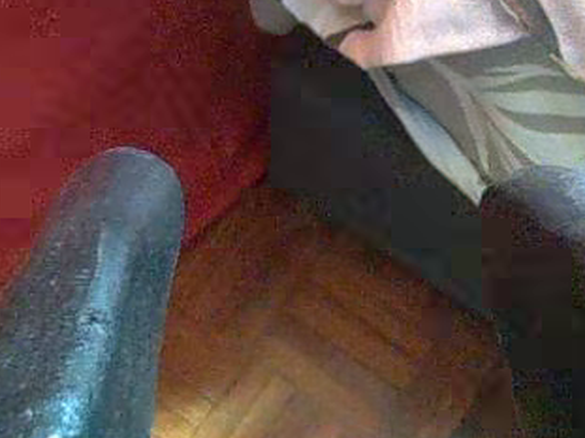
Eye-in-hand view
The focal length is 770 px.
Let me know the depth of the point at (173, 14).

The distance from the camera to the point at (173, 14) is 536mm.

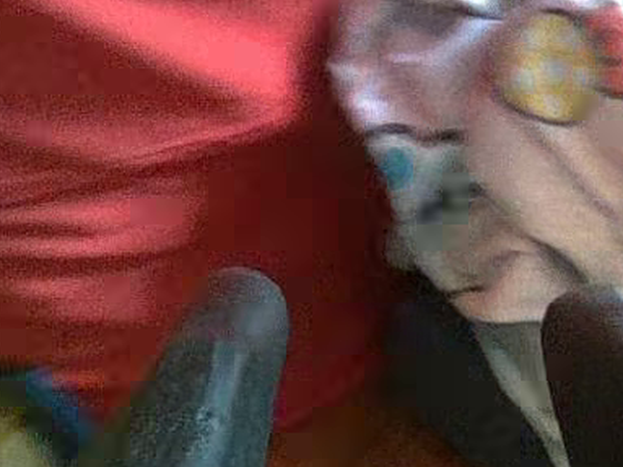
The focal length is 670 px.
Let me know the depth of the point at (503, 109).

The distance from the camera to the point at (503, 109) is 401mm.

